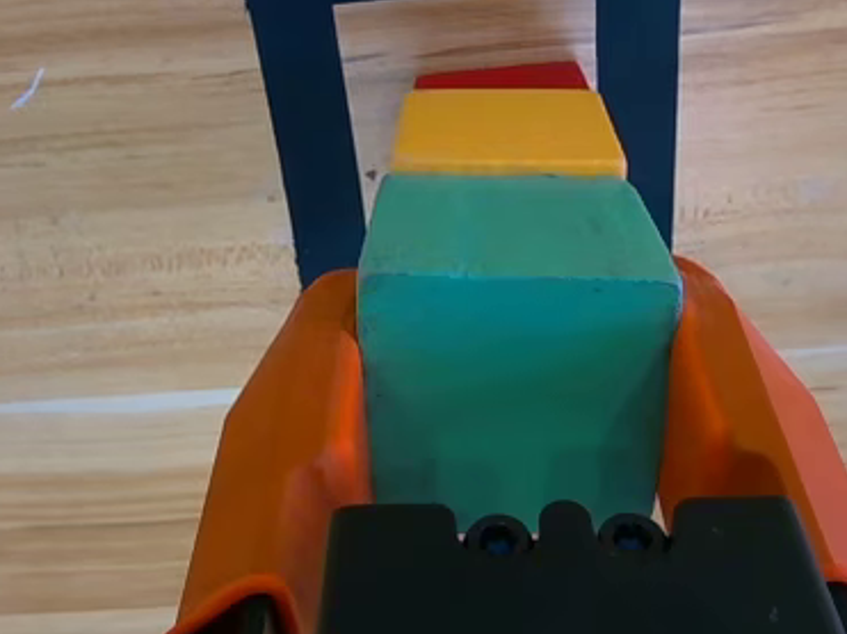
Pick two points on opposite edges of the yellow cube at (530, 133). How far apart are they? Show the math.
True span ≈ 3.8 cm
Edges: (396, 133), (615, 133)
Span in pixels = 615 - 396 = 219 px
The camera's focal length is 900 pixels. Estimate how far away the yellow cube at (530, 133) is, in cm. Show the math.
Distance from the camera = focal length * true span / span in pixels = 900 * 3.8 / 219 = 15.6 cm
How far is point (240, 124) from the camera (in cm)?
22.7
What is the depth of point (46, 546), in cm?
29.8
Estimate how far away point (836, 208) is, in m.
0.237
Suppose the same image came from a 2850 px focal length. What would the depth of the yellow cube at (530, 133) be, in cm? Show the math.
Distance from the camera = focal length * true span / span in pixels = 2850 * 3.8 / 219 = 49.5 cm
